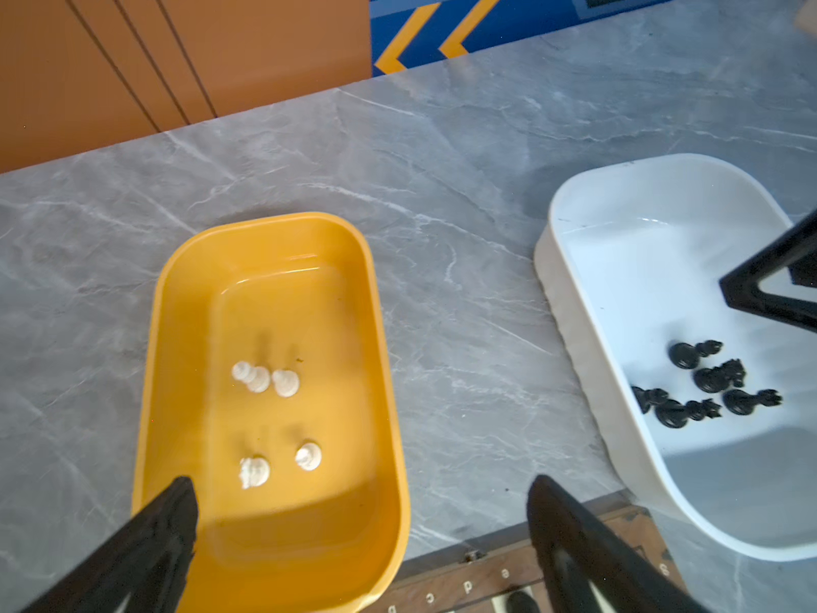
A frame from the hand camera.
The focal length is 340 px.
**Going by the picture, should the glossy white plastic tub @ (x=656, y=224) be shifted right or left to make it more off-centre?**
Right.

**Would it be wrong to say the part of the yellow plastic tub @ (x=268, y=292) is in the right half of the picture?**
Yes.

